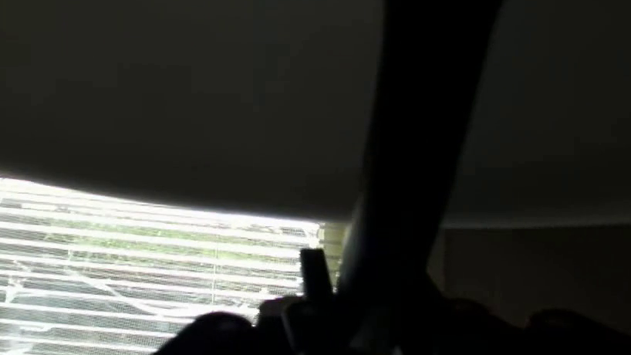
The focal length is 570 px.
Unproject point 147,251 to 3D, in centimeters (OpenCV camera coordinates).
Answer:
(-23.7, 10.5, 77.2)

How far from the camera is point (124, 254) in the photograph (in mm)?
766

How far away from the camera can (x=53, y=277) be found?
742 millimetres

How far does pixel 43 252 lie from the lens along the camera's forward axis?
74.6 centimetres

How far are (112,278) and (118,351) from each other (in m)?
0.100

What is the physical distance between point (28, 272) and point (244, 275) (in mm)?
297

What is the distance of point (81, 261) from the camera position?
75.3cm

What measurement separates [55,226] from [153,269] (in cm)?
15.0

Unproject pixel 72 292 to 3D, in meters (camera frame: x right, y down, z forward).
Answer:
(-0.334, 0.158, 0.742)

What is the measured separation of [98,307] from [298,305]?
69.9cm

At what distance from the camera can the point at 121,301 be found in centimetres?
75.1

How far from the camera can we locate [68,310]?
28.95 inches

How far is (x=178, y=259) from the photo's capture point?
77.8 centimetres

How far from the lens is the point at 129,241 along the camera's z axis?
2.529 feet

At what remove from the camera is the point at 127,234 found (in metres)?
0.772

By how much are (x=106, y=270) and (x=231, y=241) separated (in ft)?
0.584

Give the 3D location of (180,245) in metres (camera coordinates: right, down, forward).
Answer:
(-0.191, 0.096, 0.783)
